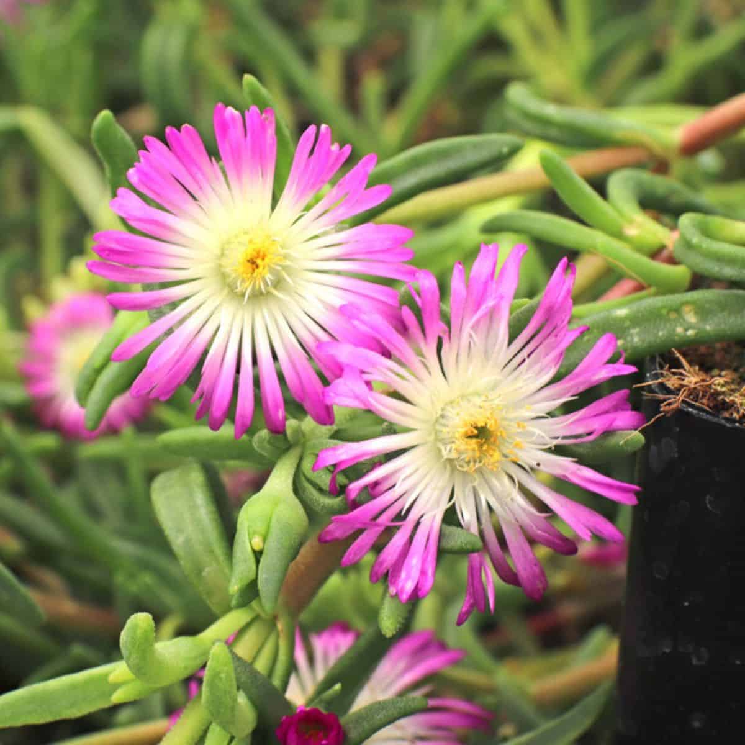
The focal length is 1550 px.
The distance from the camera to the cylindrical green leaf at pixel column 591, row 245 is 20 centimeters.
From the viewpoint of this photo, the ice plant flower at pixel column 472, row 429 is 17 centimeters away.
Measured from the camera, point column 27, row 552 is 27 centimeters away.
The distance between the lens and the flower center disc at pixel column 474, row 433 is 17 centimeters.
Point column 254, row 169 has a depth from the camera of 18 centimeters.
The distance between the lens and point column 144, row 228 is 17 centimeters.
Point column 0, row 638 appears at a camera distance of 24 centimeters.
